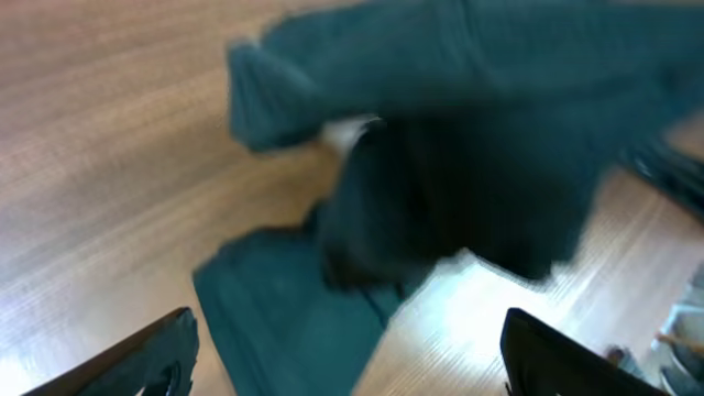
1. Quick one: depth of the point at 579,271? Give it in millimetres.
Approximately 531 millimetres.
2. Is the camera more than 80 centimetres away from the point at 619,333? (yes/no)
no
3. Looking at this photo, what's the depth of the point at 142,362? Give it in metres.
I'd estimate 0.071 metres.
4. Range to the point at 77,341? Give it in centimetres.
27.8 centimetres from the camera.
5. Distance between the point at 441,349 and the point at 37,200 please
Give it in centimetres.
41.6 centimetres or so.
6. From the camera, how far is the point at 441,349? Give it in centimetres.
41.4 centimetres, roughly.
